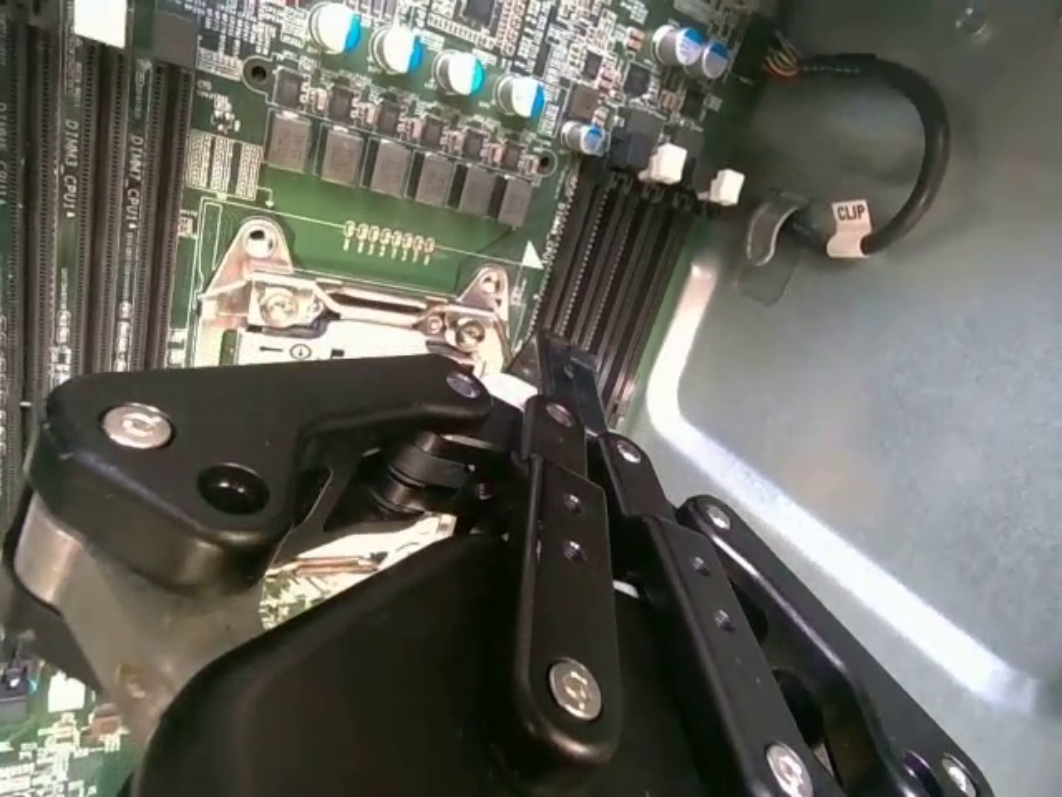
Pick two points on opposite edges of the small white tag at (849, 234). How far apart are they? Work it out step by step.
Physical size ≈ 1.3 cm
Edge pixels: (849, 201), (849, 258)
Size in the image = 258 - 201 = 57 px
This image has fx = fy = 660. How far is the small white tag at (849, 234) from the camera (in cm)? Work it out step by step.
Distance from the camera = focal length · physical size / size in the image = 660 · 1.3 / 57 = 15.1 cm
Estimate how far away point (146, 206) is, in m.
0.127
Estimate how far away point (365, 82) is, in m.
0.135
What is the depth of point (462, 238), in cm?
16.0
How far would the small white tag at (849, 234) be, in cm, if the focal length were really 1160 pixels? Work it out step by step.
Distance from the camera = focal length · physical size / size in the image = 1160 · 1.3 / 57 = 26.5 cm
